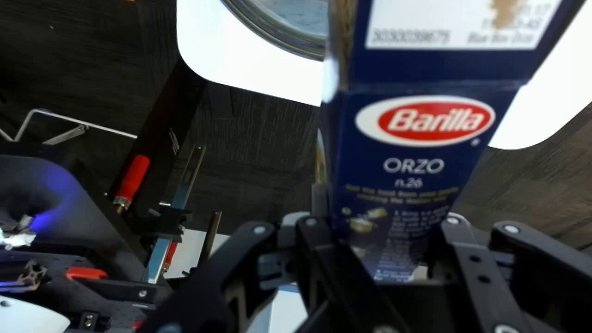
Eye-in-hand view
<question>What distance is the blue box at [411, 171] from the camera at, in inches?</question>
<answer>3.5</answer>
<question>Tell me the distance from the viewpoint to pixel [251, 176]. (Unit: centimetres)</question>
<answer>155.3</answer>
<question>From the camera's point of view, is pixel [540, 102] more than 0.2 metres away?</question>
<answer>Yes</answer>
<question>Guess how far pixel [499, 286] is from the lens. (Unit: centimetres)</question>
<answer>8.4</answer>
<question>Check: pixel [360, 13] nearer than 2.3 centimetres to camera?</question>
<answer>No</answer>
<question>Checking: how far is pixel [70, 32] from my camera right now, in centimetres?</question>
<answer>103.4</answer>
